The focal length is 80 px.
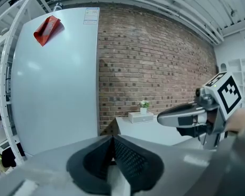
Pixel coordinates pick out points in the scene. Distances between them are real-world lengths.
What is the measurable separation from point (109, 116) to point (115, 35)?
1047 mm

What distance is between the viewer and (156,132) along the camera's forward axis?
0.622 m

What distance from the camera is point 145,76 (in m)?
0.999

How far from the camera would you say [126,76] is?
37.15 inches

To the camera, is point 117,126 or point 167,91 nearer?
point 117,126

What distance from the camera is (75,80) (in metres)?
0.279

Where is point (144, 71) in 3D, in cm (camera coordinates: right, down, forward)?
(28.4, -34.0, 99.0)

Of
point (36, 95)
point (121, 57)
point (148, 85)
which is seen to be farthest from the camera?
point (148, 85)

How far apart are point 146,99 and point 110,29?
1.040 metres

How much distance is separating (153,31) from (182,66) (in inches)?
28.70

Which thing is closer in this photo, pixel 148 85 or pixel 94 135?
pixel 94 135

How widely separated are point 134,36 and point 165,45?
519 mm

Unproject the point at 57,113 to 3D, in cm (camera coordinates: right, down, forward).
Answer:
(-27.7, 7.1, 27.0)

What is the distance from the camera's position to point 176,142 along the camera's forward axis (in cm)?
48.2

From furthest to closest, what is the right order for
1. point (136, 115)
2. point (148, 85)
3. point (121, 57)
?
1. point (148, 85)
2. point (121, 57)
3. point (136, 115)

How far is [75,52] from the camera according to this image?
10.42 inches

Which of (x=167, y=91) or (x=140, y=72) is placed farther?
(x=167, y=91)

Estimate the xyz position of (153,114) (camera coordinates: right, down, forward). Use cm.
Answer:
(32.9, 17.8, 83.5)

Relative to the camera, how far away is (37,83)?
0.232 meters

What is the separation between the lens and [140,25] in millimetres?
922

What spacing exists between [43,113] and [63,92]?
0.471 feet

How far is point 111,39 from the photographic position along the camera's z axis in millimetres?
855

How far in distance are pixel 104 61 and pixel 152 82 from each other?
67.2cm
